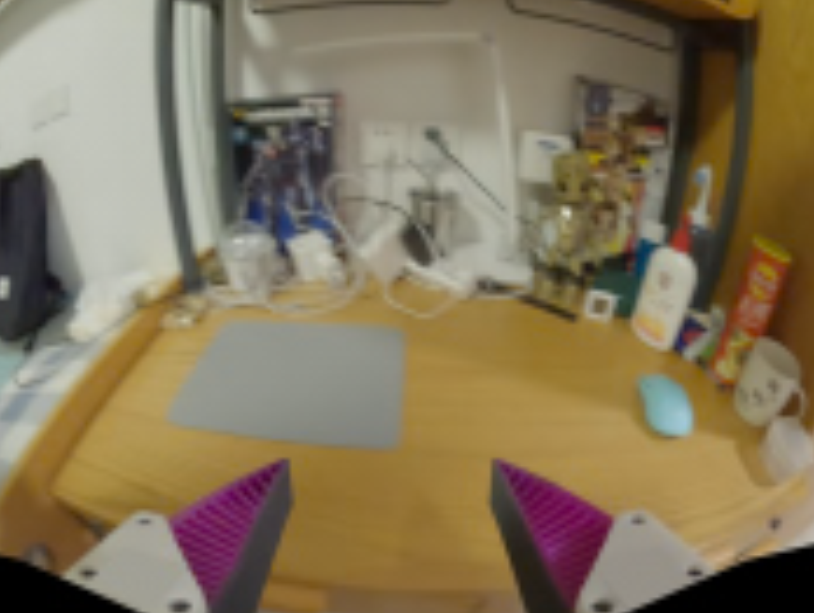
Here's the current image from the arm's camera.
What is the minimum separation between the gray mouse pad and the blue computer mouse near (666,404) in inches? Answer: ~11.2 inches
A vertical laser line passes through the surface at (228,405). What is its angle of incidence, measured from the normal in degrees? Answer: ~1°
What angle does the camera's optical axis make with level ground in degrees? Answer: ~31°
